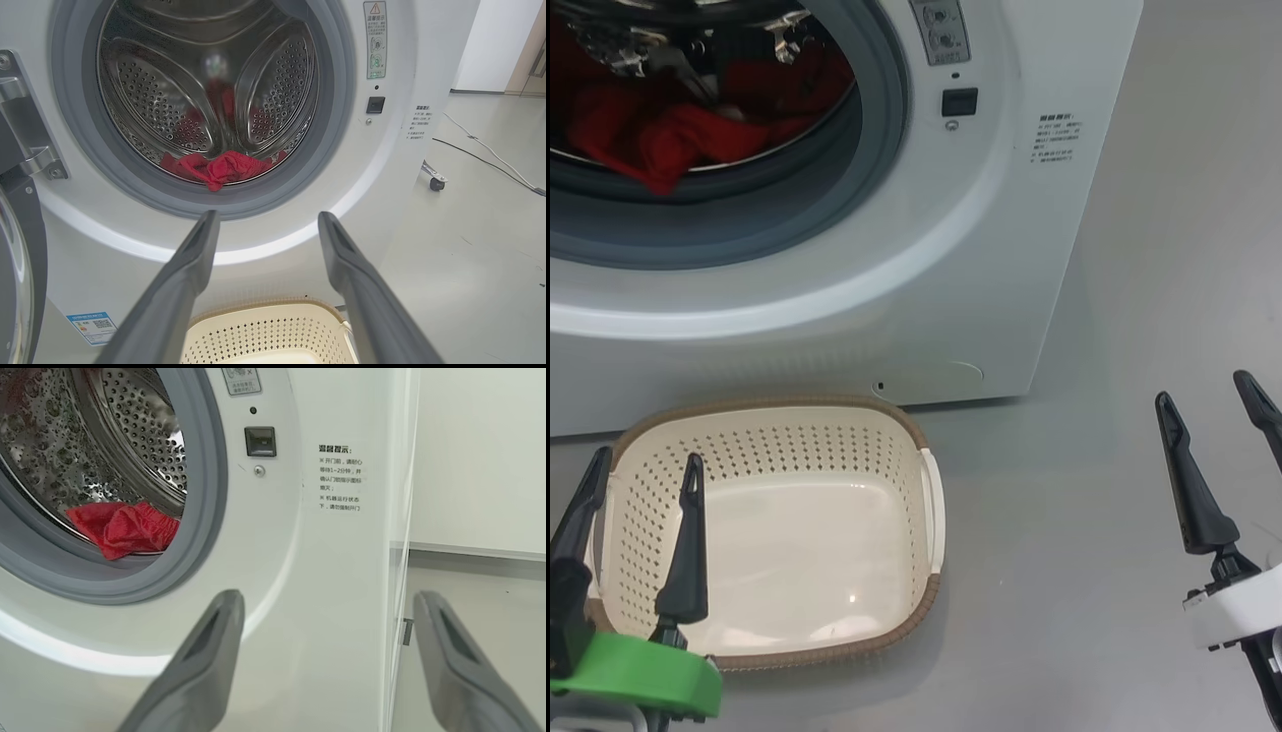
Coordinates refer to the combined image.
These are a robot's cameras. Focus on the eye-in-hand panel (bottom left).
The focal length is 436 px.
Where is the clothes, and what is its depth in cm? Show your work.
Position in the image: (126, 530)
Opposite edges: (123, 501), (123, 558)
Size in the image = 558 - 501 = 57 px
Physical size: about 6.0 cm
Distance from the camera = focal length * physical size / size in the image = 436 * 6.0 / 57 = 45.9 cm
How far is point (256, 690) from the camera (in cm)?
40.4
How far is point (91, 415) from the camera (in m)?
0.681
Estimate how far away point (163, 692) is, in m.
0.072
